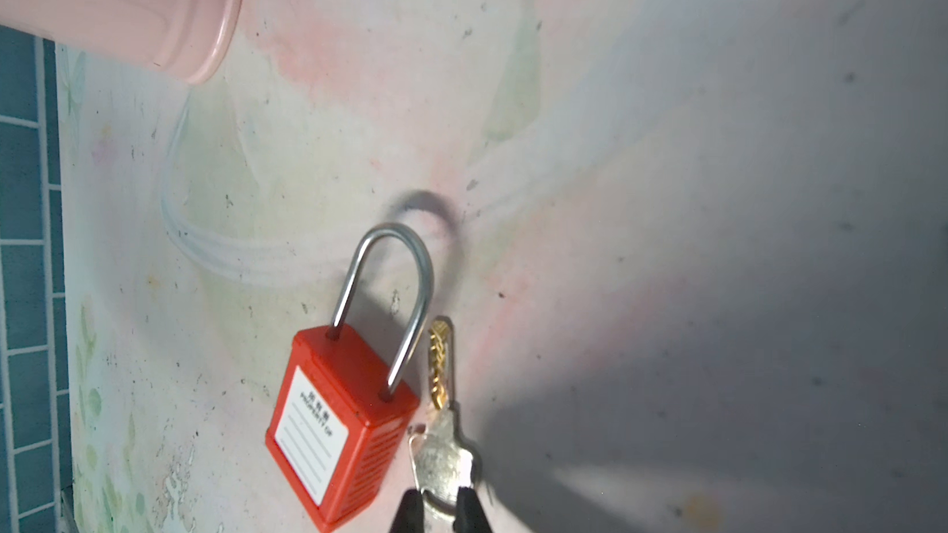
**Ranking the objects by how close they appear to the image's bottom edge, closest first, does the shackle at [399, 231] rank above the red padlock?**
No.

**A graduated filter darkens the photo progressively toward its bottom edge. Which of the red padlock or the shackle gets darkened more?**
The red padlock.

